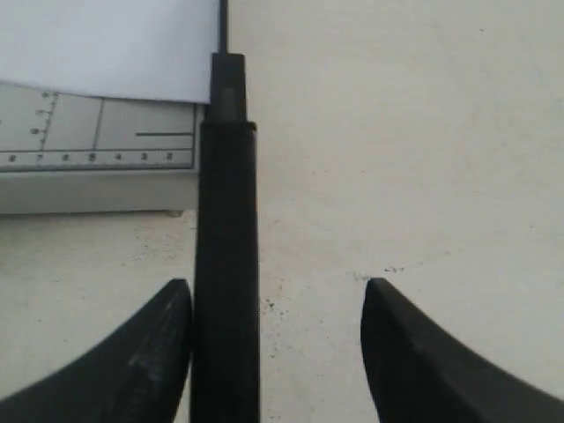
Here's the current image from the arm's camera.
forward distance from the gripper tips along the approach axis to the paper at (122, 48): 0.112 m.
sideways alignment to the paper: Left 0.072 m.
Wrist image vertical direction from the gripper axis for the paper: Up.
